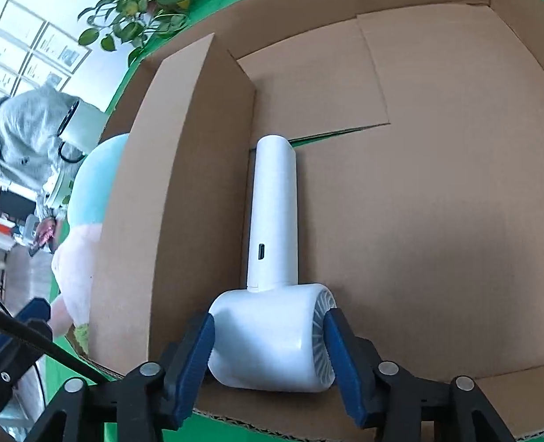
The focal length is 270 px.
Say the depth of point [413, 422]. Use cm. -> ~4.9cm
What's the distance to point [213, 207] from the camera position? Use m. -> ~0.180m
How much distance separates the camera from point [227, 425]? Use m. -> ~0.167m
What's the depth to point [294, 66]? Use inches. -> ~10.2in
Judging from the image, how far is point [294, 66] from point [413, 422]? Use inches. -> ~11.9in
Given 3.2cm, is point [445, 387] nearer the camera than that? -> no
